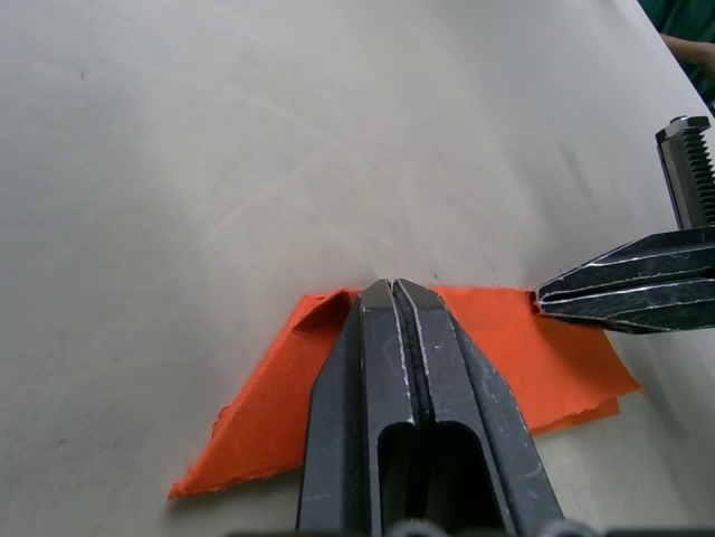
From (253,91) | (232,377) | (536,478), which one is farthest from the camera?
(253,91)

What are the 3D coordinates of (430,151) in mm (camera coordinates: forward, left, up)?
(143, -24, 37)

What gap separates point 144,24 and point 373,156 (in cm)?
6.6

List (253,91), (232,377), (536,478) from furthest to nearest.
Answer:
(253,91), (232,377), (536,478)

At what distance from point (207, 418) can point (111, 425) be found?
0.58 inches

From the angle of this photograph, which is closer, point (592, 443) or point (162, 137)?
point (162, 137)

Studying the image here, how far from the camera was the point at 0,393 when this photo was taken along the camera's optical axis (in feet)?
0.204

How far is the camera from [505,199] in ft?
0.504

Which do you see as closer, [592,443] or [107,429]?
[107,429]

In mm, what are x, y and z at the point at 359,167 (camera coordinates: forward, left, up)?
(122, 0, 27)

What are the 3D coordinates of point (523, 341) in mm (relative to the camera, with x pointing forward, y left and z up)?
(123, -47, -21)

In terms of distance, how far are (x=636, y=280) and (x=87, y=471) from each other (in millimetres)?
150

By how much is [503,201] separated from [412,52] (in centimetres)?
6.6

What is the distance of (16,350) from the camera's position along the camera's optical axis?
0.065 meters

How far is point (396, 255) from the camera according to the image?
0.116 m

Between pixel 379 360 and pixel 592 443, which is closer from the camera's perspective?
pixel 379 360

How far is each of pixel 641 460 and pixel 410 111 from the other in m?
0.137

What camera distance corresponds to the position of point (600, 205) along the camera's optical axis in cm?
19.5

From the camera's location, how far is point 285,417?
0.079 m

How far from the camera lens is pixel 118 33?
10.0 cm

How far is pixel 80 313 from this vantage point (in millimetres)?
72

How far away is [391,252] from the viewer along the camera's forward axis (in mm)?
115

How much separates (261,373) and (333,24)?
119 mm
